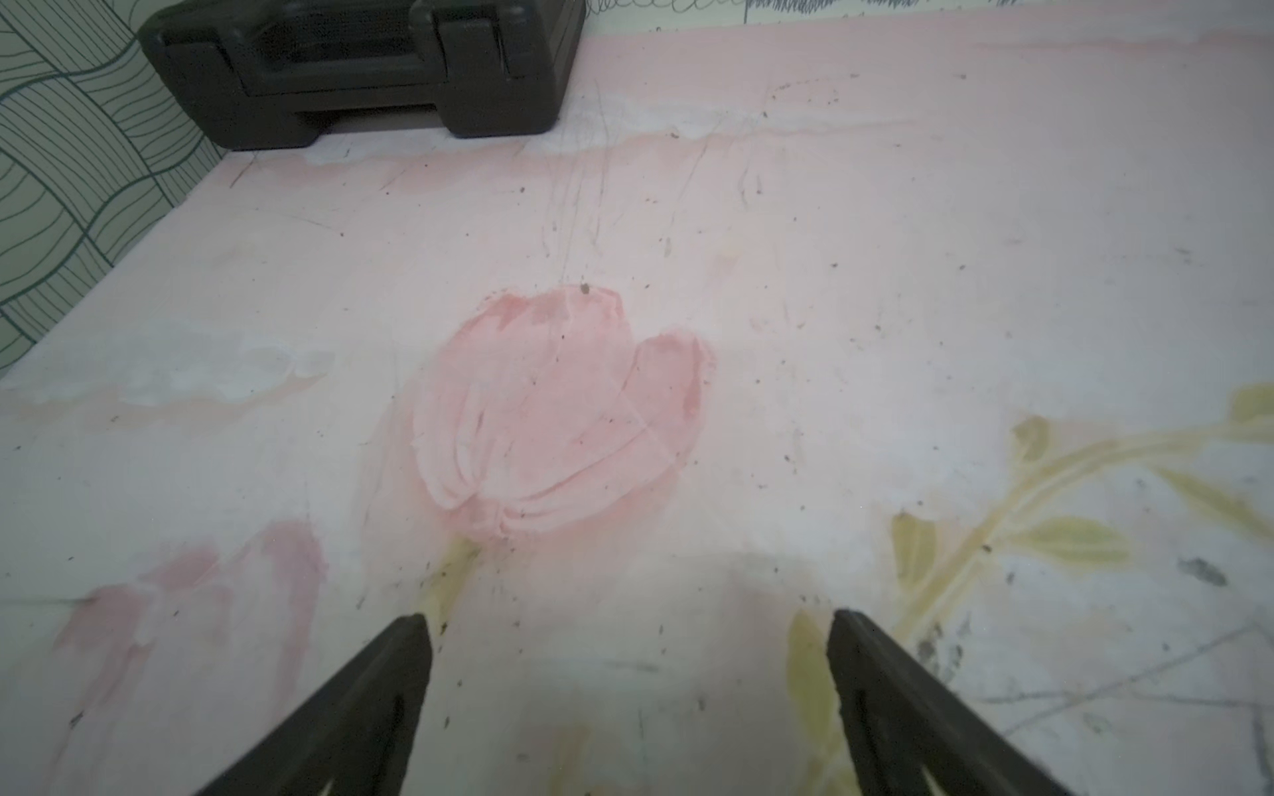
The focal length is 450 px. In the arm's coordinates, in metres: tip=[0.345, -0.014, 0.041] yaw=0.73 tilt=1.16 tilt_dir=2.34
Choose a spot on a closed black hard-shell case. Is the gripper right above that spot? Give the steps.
Closed black hard-shell case: at (357, 61)
Where the gripper would land: (638, 665)
Gap right in the picture ≈ -0.151 m
Gap up in the picture ≈ 0.273 m
Picture right, in the arm's axes = (cos(yaw), sin(yaw)) = (cos(0.73), sin(0.73)) = (0.745, 0.667)
Picture up, in the arm's axes = (-sin(yaw), cos(yaw)) = (-0.667, 0.745)
Move = gap right × picture right + gap up × picture up = -0.151 × (0.745, 0.667) + 0.273 × (-0.667, 0.745) = (-0.295, 0.103) m
New position = tip + move = (0.345, -0.014) + (-0.295, 0.103) = (0.050, 0.089) m
Length of the move = √((-0.295)² + 0.103²) = 0.312 m
Lined up (within 0.02 m)? 0.312 ≥ 0.02, so no
